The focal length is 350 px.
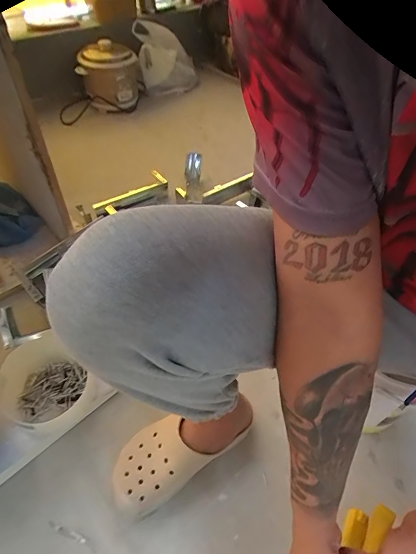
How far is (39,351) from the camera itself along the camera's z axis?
632 mm

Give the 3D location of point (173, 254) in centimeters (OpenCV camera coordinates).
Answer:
(-2.4, -1.6, 24.0)

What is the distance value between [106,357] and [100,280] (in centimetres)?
6.7

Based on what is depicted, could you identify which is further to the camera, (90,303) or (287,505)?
(287,505)

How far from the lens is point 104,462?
587mm

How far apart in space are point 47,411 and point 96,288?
19.62 inches

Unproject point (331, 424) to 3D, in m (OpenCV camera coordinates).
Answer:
(0.114, 0.136, 0.318)

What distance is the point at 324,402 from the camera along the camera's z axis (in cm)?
30.9

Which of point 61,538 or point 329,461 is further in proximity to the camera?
point 61,538

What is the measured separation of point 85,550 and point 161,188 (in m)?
0.88

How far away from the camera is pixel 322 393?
30.6cm

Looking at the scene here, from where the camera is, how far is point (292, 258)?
27.3 centimetres

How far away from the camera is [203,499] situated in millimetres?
559

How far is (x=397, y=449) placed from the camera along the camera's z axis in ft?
2.02

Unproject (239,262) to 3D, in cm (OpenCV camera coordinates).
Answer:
(2.6, -1.2, 28.2)

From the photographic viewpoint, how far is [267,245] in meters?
0.31

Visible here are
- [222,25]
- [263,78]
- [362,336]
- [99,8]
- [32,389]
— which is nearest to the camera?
[263,78]

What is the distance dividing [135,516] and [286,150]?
57.7cm

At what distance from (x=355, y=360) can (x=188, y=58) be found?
1.56 m

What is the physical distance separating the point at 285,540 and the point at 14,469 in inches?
17.63

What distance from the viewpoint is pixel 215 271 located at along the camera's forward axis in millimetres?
263

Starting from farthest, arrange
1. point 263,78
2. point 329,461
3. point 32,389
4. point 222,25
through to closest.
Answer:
point 222,25
point 32,389
point 329,461
point 263,78

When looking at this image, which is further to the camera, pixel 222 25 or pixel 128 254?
pixel 222 25
